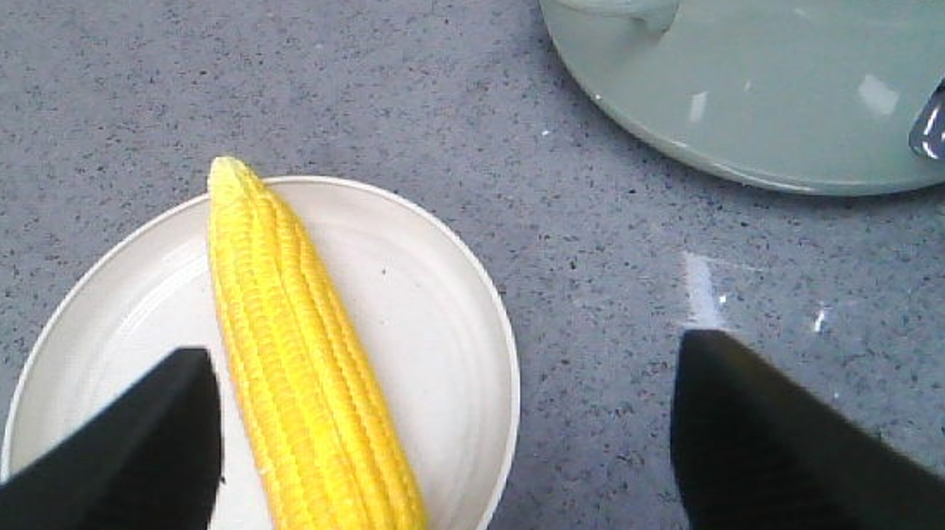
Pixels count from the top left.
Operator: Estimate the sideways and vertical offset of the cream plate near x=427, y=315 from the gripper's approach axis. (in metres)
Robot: Move 0.006 metres to the left and 0.113 metres down.
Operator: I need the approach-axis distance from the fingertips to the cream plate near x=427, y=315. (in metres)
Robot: 0.210 metres more.
